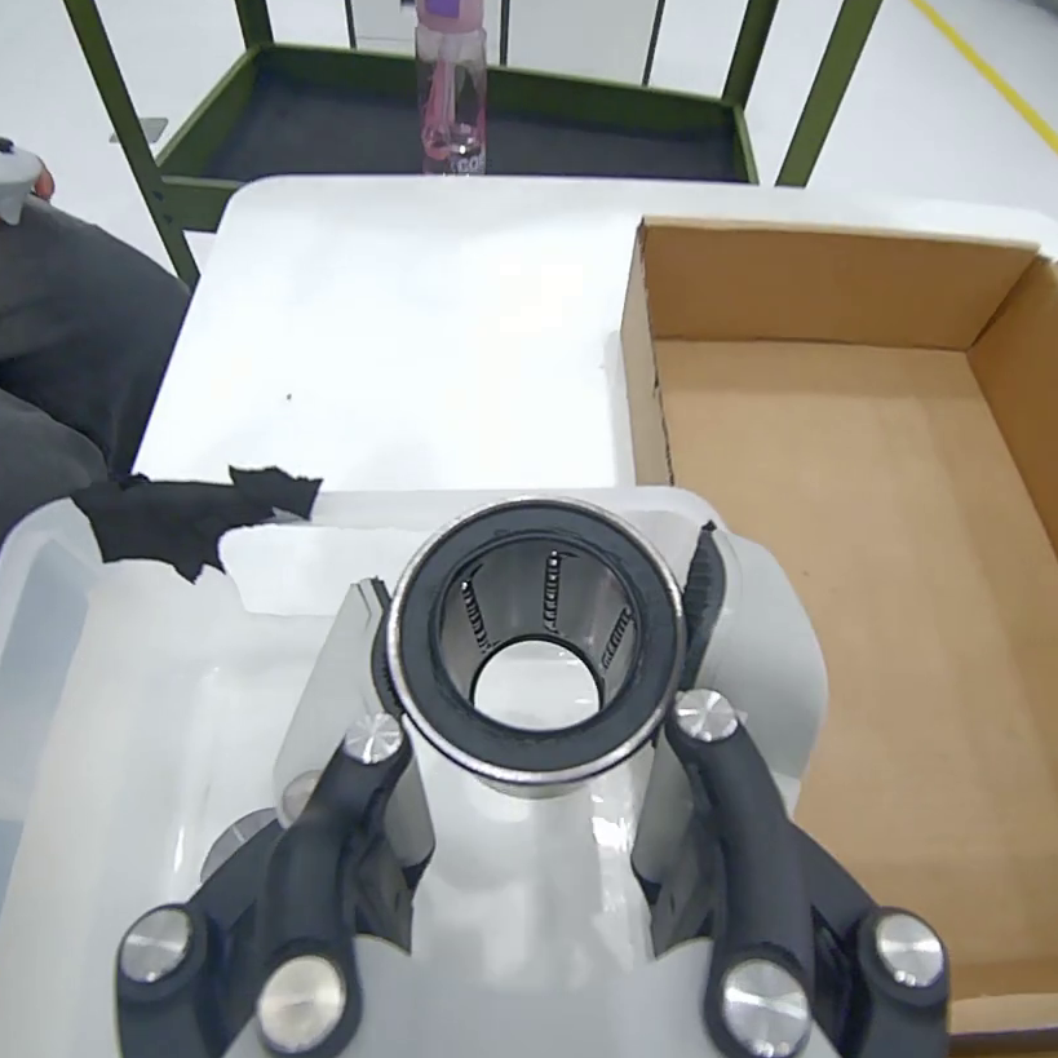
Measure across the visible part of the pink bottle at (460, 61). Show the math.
Physical size: about 7.2 cm
Opposite edges: (418, 63), (486, 61)
Apparent size = sqrt((486 - 418)^2 + (63 - 61)^2) = 68 px
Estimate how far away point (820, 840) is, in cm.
22.8
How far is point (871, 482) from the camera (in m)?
0.307
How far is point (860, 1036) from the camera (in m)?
0.061
